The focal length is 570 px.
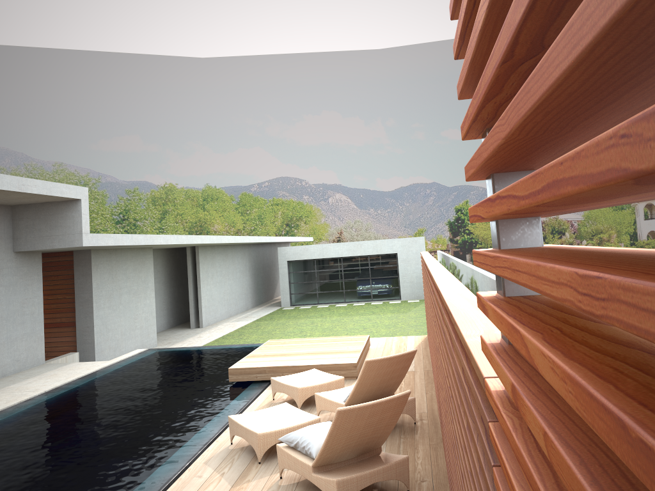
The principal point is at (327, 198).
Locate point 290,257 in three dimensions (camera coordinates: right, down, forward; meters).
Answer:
(-1.71, 2.76, 26.32)

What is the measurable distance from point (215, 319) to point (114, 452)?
1606 cm

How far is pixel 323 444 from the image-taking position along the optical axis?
4332 millimetres

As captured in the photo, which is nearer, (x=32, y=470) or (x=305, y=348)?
(x=32, y=470)

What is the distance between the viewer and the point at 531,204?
0.55 meters

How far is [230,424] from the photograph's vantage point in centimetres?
598

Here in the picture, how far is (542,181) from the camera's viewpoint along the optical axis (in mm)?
495

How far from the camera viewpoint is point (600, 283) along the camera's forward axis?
0.36 m

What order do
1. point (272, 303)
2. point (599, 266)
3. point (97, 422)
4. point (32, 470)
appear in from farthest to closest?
point (272, 303) > point (97, 422) > point (32, 470) > point (599, 266)

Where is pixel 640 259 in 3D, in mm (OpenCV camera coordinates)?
(258, 51, 466)

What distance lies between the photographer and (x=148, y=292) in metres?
16.6

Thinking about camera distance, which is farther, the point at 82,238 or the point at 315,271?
the point at 315,271

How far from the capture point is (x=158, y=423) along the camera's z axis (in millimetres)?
6973

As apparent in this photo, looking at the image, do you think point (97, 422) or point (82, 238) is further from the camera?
point (82, 238)

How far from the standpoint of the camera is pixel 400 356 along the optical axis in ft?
19.8

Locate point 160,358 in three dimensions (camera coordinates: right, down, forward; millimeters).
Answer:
(-3397, 3256, 11479)

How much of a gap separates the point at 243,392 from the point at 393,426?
402cm

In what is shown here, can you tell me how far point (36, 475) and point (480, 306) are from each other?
236 inches

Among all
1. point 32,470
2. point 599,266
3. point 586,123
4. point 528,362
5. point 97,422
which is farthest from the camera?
point 97,422

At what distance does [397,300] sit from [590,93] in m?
25.7

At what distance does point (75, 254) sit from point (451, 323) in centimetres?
1333

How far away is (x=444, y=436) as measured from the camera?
4.70 m

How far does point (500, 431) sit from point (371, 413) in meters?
3.51
